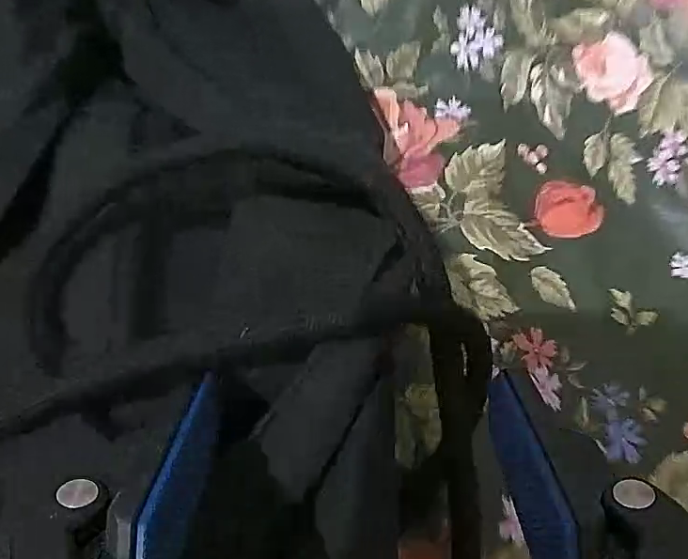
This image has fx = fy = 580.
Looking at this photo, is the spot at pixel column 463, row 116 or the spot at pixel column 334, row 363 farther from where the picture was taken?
the spot at pixel column 463, row 116

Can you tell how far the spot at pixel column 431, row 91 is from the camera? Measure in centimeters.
roughly 22.4 cm

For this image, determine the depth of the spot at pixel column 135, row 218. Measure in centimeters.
roughly 14.1 cm

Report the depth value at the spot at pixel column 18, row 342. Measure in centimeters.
roughly 13.0 cm

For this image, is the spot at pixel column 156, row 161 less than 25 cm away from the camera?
yes

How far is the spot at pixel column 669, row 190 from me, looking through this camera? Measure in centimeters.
roughly 20.2 cm

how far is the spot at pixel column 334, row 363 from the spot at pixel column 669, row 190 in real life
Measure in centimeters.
roughly 16.5 cm

